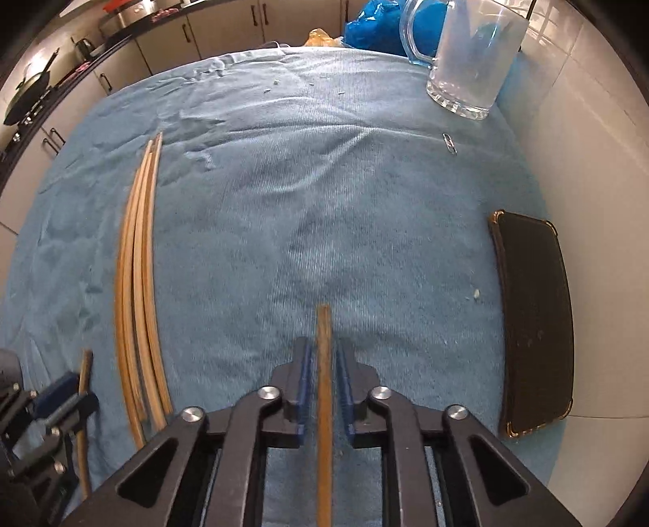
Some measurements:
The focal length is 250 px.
Which sits in front relative to the camera, the paper clip located at (448, 142) or point (269, 330)?
Answer:
point (269, 330)
Could you estimate how far point (494, 141) is from the camera?
Answer:
7.0 inches
Compute the depth of point (449, 159) in camera coordinates.
Answer:
6.6 inches
